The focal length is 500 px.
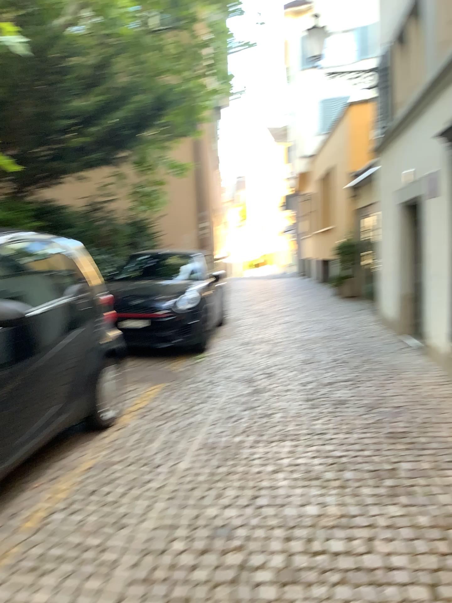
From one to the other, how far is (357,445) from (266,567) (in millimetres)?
1414

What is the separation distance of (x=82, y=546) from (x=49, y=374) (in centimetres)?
111

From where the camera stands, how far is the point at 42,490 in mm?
2934

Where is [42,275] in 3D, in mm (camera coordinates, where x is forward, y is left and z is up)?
(3635, 1324, 140)

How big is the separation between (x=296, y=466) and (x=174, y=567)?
1131 millimetres

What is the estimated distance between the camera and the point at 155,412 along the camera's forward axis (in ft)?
14.2

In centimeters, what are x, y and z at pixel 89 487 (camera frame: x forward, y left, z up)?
(296, 80, -114)

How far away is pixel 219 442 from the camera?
356cm

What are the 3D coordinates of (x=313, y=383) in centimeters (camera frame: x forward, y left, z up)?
(492, -86, -87)

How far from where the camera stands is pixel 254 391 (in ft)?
15.8

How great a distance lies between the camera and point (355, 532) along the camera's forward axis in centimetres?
232

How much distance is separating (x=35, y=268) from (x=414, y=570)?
297 centimetres

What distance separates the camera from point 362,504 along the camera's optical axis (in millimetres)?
2564

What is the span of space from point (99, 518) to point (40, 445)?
36.8 inches

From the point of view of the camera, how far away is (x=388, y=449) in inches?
127

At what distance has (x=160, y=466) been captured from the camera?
127 inches

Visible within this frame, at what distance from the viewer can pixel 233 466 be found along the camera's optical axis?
10.3 ft
